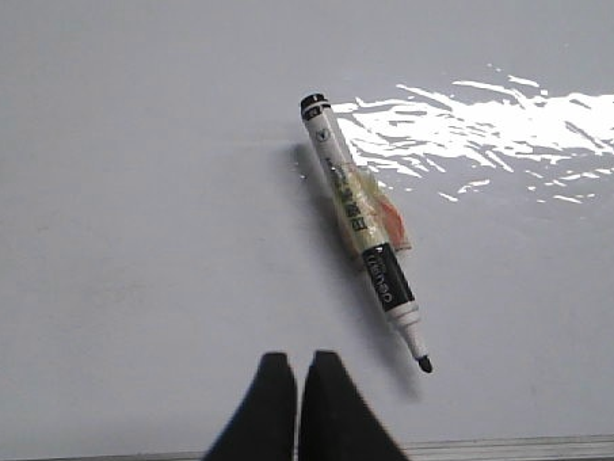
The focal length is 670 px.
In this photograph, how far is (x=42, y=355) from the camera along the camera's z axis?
0.292 m

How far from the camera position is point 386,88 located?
13.84 inches

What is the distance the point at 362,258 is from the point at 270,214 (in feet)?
0.175

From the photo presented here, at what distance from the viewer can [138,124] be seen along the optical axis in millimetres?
337

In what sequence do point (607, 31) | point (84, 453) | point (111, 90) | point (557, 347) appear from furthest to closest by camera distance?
point (607, 31)
point (111, 90)
point (557, 347)
point (84, 453)

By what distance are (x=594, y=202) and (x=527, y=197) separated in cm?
3.3

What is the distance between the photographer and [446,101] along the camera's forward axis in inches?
13.79

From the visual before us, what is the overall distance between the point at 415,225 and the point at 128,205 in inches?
5.45

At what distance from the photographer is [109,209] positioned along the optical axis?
318 millimetres

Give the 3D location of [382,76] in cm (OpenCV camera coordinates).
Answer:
(4.0, -8.2, 35.4)

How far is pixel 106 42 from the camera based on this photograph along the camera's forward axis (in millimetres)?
354

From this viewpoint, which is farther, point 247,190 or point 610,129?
point 610,129

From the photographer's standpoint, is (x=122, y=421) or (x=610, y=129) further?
(x=610, y=129)

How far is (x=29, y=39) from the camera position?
35.2 centimetres

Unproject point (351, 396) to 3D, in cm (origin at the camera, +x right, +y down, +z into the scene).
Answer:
(0.6, 2.3, 9.4)

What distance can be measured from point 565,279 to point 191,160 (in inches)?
7.40

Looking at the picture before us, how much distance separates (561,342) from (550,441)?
0.044 metres

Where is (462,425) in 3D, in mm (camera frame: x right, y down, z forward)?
(67, 83, 291)

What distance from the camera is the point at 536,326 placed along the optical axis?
30.8 cm

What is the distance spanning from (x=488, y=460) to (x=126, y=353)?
160mm

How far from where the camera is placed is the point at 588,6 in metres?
0.377

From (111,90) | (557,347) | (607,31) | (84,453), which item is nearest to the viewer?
(84,453)

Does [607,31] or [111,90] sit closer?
[111,90]
